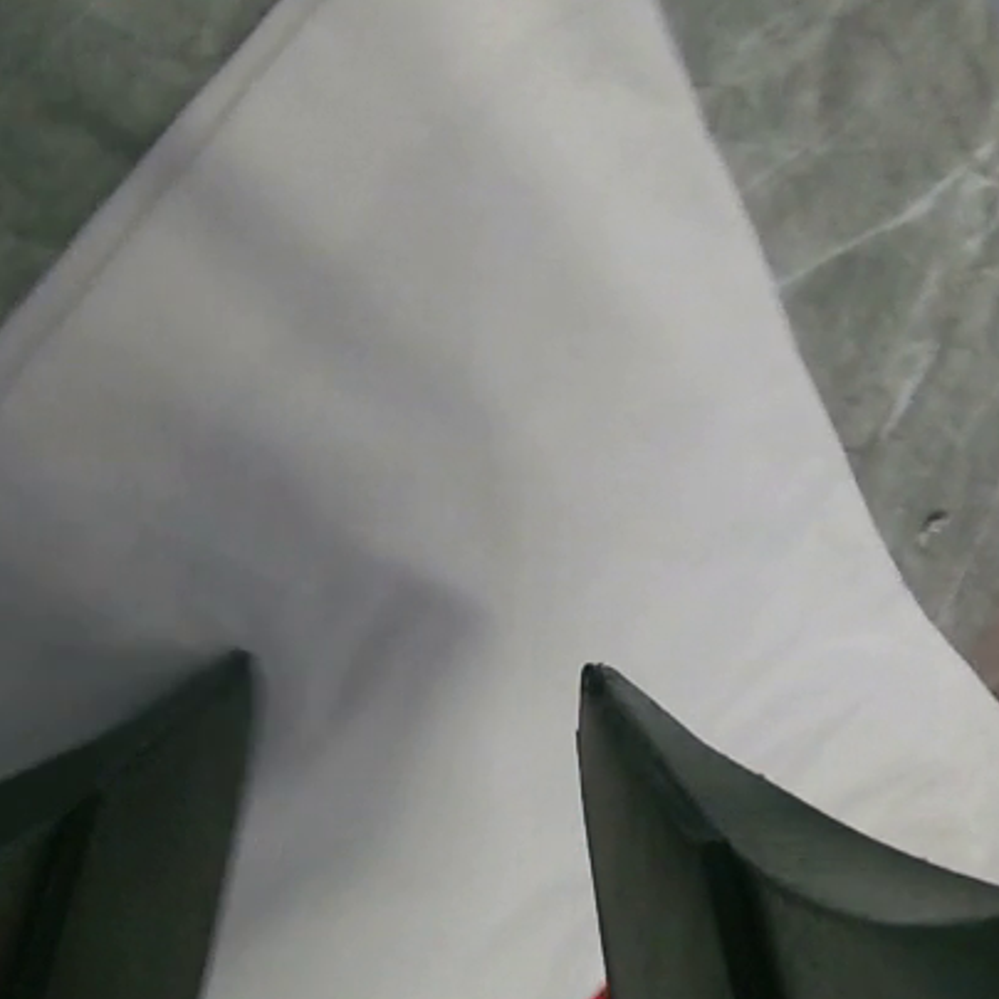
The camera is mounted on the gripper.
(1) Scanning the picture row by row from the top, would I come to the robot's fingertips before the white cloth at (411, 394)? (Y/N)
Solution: N
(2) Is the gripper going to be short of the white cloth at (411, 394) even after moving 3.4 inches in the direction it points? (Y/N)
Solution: N
